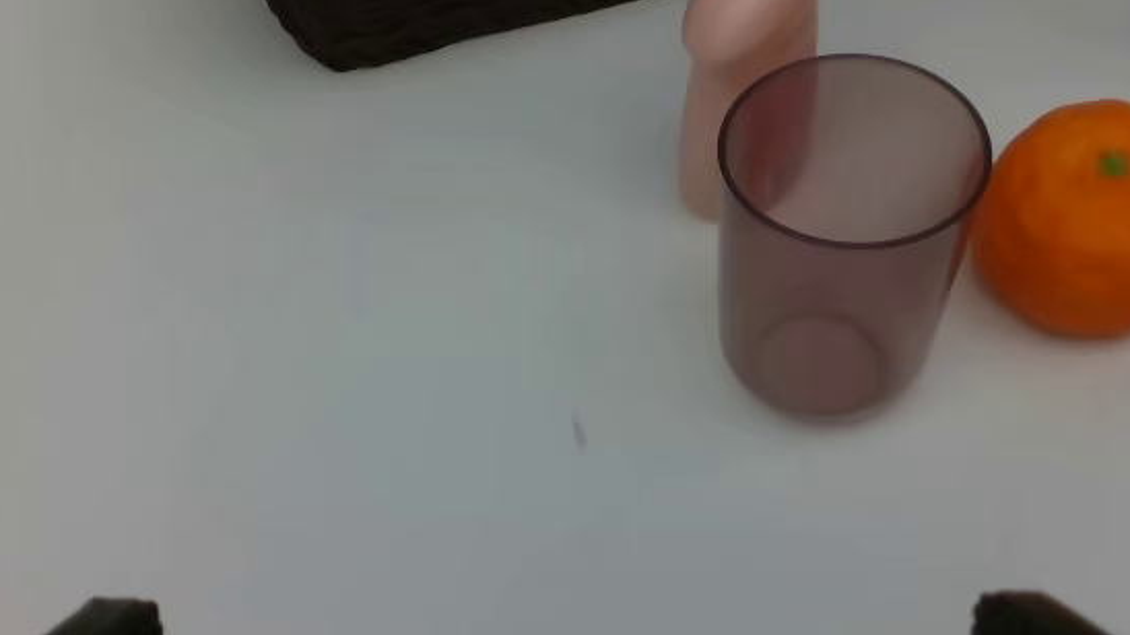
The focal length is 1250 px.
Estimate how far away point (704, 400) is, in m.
0.41
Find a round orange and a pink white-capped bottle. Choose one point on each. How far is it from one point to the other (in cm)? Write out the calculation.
Round orange: at (1081, 215), depth ≈ 38.3 cm
Pink white-capped bottle: at (747, 25), depth ≈ 38.7 cm
Difference across the image ≈ 11.6 cm
Depth difference = 38.7 − 38.3 = 0.4 cm
Total distance = √(difference across the image² + depth difference²) = √(11.6² + 0.4²) = 11.6 cm
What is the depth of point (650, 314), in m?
0.43
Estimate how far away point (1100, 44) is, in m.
0.49
